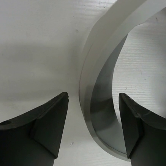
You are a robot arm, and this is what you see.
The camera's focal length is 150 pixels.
From the fingertips, the distance to the white headband at 92,62 comes to forty-nine millimetres.
